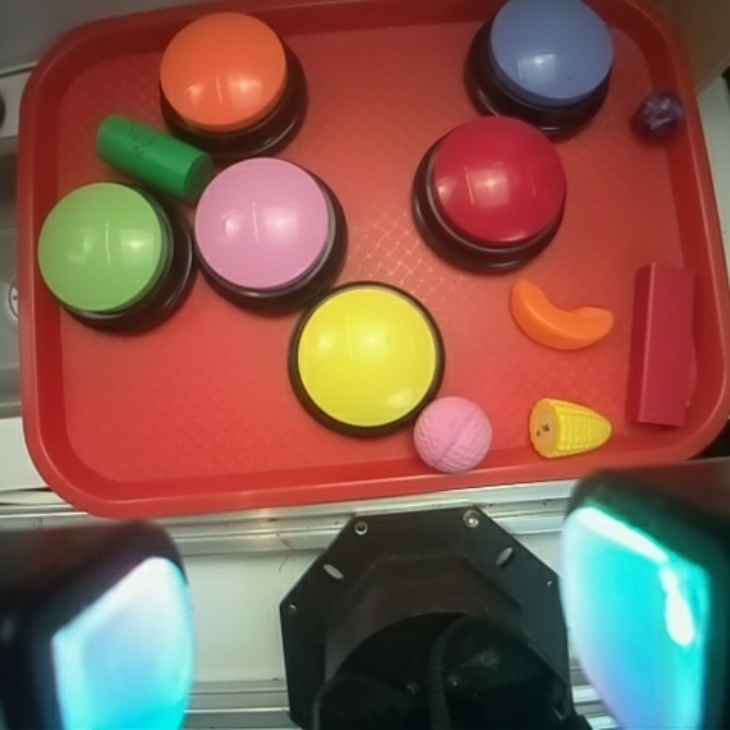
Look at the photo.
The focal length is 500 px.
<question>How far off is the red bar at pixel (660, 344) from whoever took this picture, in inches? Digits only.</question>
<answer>11.3</answer>
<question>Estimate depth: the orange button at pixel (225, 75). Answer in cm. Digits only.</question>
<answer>26.2</answer>
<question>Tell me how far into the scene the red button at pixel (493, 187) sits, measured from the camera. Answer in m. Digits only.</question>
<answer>0.259</answer>
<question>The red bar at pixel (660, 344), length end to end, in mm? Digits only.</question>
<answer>93</answer>
